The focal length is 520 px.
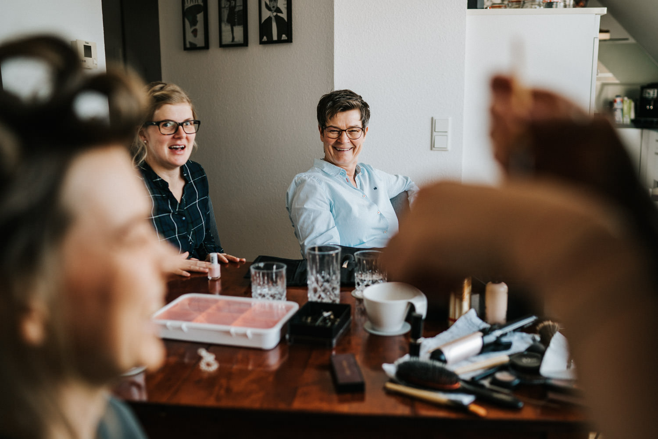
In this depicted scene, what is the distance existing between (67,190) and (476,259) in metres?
0.35

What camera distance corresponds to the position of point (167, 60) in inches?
126

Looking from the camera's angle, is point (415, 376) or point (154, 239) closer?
point (154, 239)

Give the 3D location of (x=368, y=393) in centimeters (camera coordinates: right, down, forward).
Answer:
(8, 34, 102)

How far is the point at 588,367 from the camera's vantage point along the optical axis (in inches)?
13.2

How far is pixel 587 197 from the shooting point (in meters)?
0.31

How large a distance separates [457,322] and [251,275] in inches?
24.3

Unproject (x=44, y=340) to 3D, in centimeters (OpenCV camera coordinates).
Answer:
(-26, 11, 47)

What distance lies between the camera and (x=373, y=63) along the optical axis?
2627mm

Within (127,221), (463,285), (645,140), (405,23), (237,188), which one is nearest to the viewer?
(127,221)

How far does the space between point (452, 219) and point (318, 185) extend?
1938 mm

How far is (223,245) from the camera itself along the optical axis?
131 inches

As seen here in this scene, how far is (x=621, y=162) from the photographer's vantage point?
0.31 meters

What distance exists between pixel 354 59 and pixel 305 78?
0.42 meters

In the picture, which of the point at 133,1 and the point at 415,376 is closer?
the point at 415,376

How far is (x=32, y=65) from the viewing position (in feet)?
1.69

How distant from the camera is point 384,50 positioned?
2.61 meters

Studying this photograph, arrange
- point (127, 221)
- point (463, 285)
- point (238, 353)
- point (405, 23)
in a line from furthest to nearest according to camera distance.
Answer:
point (405, 23), point (238, 353), point (463, 285), point (127, 221)

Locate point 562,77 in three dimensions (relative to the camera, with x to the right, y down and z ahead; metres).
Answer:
(1.23, -0.75, 2.71)

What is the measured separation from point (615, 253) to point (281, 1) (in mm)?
2903

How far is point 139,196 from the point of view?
0.53 meters

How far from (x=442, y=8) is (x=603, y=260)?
2513 millimetres

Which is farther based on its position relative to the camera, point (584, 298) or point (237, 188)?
point (237, 188)
